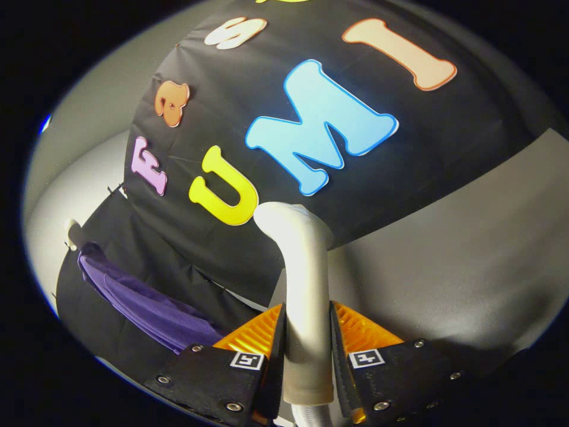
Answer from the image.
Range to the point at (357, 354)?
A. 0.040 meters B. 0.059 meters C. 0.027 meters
B.

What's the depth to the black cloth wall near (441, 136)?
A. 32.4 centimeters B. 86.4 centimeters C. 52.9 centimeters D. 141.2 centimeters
A.

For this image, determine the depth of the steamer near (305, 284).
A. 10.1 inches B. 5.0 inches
B.

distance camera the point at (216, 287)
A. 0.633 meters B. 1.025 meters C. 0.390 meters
B.

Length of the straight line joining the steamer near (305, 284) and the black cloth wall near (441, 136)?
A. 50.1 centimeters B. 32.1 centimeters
A.

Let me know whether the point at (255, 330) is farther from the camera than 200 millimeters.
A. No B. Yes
A.

